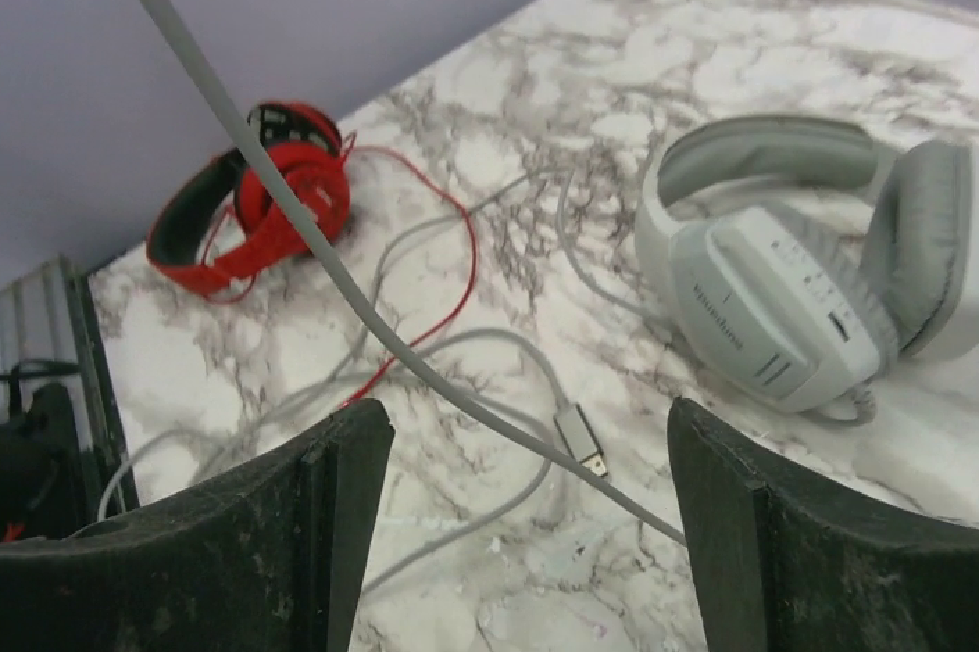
Is a rightward move in the image the correct choice for getting from the red-and-black headphones located at 295,147 to the ear cup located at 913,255?
Options: yes | no
Answer: yes
If pixel rows were numbered from the bottom of the photo upward, which of the red-and-black headphones located at 295,147 or the ear cup would sit on a higher-numbered row?
Options: the red-and-black headphones | the ear cup
Answer: the red-and-black headphones
A robot computes the horizontal offset from the ear cup to the red-and-black headphones located at 295,147 in image pixels, with x increasing rightward. Is that offset negative or positive?
Options: negative | positive
Answer: negative
In the camera view, is neither 'the gripper is left of the light grey headphones located at 801,321' nor 'the light grey headphones located at 801,321 is right of the gripper' false?
Options: no | yes
Answer: yes
If the true camera distance of the light grey headphones located at 801,321 were mistakenly recorded as the distance of the red-and-black headphones located at 295,147, would the recorded value for the red-and-black headphones located at 295,147 be too high or too low?
Options: too high | too low
Answer: too low
